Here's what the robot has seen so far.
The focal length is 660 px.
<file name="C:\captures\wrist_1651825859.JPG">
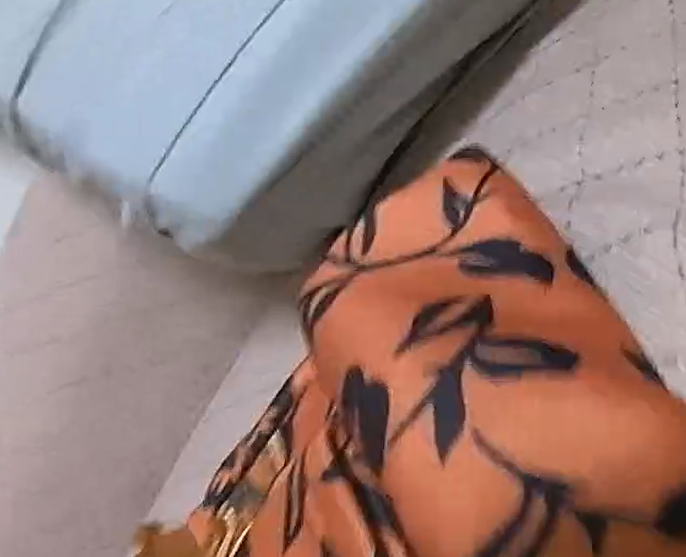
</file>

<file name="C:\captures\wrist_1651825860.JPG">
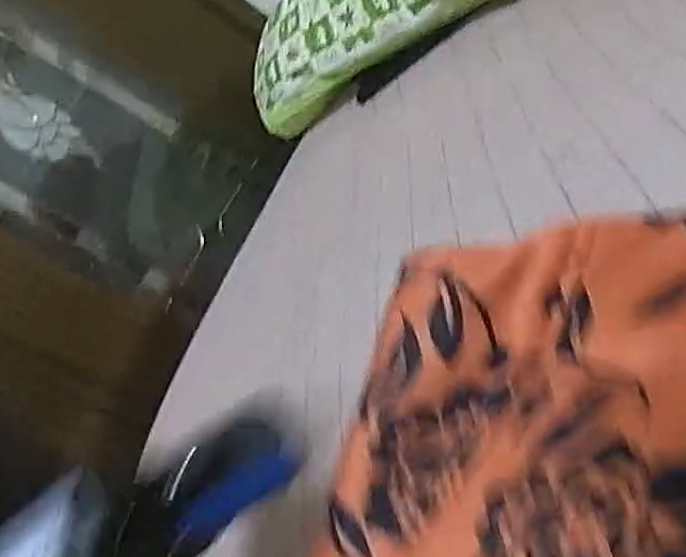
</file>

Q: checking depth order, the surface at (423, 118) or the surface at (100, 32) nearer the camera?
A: surface at (423, 118)
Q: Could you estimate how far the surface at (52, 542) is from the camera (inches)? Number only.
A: 7.6
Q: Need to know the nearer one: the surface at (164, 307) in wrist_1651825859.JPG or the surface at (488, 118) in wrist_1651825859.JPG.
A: surface at (488, 118) in wrist_1651825859.JPG
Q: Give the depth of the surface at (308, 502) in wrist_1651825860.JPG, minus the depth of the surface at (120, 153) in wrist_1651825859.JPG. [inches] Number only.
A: 2.7
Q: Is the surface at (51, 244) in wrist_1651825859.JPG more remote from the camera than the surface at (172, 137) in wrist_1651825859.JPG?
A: Yes
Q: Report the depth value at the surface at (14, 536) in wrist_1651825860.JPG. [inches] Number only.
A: 7.7
